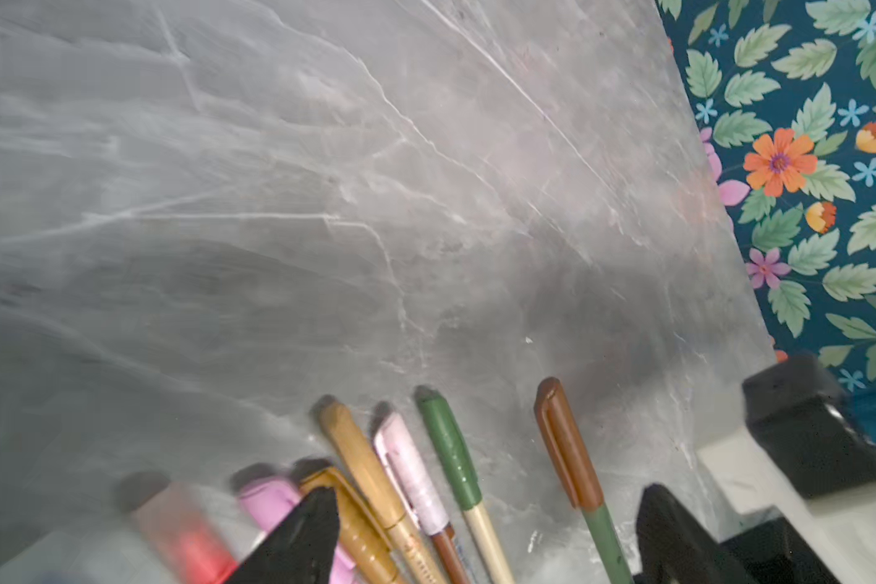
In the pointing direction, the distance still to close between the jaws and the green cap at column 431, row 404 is 10.8 cm.
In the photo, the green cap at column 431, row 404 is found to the left of the gripper.
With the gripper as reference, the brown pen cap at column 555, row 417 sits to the right.
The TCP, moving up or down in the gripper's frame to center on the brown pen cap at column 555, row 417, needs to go 4.5 cm down.
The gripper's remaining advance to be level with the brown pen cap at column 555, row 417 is 7.3 cm.
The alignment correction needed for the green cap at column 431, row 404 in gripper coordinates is 3.0 cm left and 7.0 cm down.
